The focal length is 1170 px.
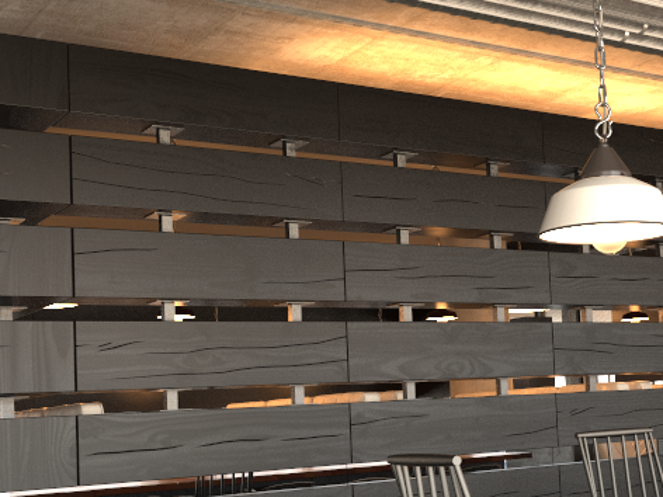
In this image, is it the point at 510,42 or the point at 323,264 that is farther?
the point at 510,42

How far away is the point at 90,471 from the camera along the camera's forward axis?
5095 millimetres

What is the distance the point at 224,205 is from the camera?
5514 mm

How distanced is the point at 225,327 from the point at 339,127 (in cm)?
113

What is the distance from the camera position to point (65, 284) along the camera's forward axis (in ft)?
17.0

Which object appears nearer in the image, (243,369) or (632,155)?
(243,369)

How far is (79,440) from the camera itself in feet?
16.7

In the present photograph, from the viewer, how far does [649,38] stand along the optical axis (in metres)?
5.11

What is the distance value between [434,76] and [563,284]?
5.03ft

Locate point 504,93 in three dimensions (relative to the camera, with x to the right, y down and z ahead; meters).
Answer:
(1.08, -0.97, 7.35)

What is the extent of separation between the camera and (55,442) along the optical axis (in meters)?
5.06

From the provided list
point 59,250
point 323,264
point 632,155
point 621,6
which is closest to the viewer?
point 621,6

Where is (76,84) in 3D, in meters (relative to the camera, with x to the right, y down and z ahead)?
(-1.01, -0.67, 5.31)

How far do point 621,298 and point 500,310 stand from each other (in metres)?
0.76

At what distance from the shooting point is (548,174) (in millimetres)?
6639

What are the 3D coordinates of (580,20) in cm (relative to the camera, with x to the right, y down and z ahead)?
(102, -95, 482)

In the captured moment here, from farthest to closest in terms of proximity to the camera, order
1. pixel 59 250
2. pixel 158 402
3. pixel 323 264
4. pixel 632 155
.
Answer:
pixel 158 402, pixel 632 155, pixel 323 264, pixel 59 250

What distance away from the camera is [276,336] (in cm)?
552

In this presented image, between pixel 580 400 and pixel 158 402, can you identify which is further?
pixel 158 402

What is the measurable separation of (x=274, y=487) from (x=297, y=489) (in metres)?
0.10

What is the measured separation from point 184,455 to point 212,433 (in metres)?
0.15

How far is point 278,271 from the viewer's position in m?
5.58

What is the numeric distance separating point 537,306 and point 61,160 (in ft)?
8.32
